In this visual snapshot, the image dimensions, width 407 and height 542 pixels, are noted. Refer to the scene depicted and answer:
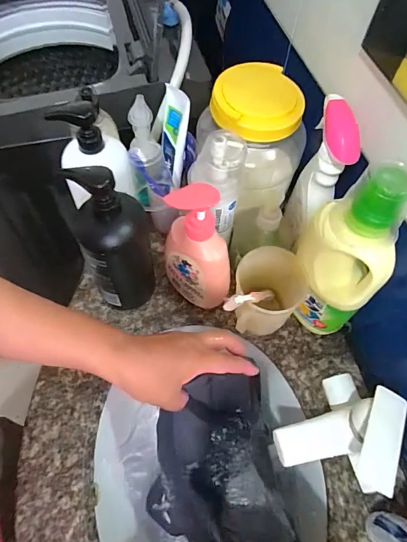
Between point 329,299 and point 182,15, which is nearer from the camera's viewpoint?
point 329,299

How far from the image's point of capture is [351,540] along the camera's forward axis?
448 mm

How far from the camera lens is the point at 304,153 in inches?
20.95

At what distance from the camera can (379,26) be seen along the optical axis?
373 millimetres

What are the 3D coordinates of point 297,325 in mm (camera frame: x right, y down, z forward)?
(136, 77, 554)

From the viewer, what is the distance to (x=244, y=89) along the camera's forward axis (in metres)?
0.491

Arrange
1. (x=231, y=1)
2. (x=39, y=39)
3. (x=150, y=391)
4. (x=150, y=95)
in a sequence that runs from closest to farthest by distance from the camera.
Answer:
(x=150, y=391)
(x=150, y=95)
(x=231, y=1)
(x=39, y=39)

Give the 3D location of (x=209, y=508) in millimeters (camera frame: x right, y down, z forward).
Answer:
(8, 313, 527)

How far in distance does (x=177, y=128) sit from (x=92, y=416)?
0.390m

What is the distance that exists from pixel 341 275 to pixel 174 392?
0.240 m

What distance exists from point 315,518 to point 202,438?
0.170 metres

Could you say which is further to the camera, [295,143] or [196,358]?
[295,143]

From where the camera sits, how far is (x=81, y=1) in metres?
0.833

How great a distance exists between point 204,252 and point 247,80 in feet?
0.811

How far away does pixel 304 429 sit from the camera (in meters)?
0.451

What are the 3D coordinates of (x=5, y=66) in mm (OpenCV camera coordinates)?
(-529, -547, 948)

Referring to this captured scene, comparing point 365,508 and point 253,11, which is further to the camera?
point 253,11

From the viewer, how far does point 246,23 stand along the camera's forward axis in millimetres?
745

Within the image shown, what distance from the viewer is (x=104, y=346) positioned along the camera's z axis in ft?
1.181

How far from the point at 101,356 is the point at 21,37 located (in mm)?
892

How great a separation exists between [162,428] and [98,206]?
0.873 feet

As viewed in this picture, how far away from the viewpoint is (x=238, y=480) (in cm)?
55.3

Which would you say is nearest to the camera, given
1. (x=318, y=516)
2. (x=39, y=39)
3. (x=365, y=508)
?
(x=365, y=508)
